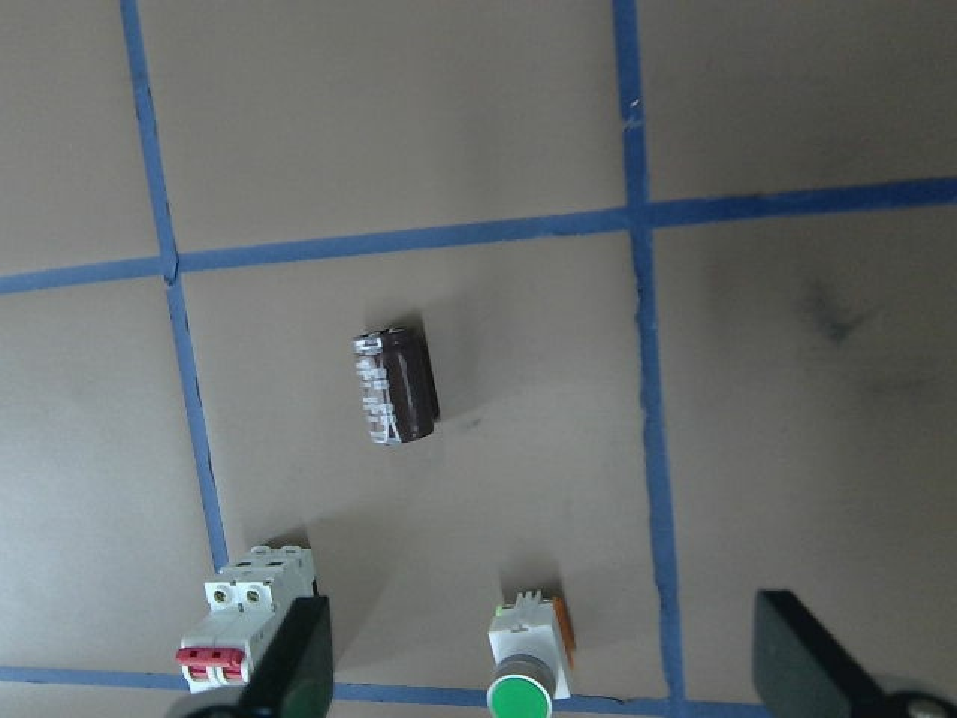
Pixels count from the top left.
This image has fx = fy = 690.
The capacitor at 399,404 length? Reply in plain English.
It's 50mm long.
From this photo, how wide is the capacitor at 399,404? Reply in plain English.
Maybe 31mm.
Guess how far the capacitor at 399,404 is from the lens. Reply in plain English.
Around 303mm.
